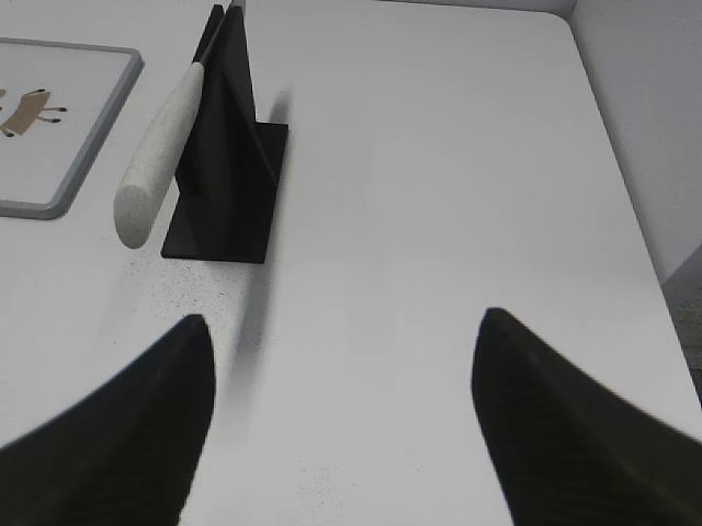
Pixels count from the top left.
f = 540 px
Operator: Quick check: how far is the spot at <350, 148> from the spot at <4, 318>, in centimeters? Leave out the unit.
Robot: 30.0
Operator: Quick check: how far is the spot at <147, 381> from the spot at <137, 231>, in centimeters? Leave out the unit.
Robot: 18.9
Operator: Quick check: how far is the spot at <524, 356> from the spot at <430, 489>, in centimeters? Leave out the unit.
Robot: 26.2
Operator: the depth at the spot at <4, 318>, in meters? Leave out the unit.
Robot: 0.376
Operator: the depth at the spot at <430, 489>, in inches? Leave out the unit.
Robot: 12.7
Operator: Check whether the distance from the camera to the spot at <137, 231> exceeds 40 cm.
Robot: no
